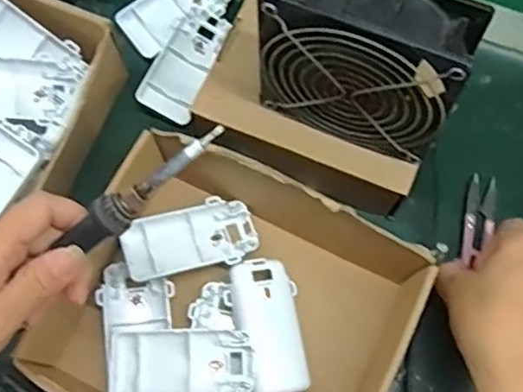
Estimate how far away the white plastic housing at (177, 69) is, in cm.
49.4
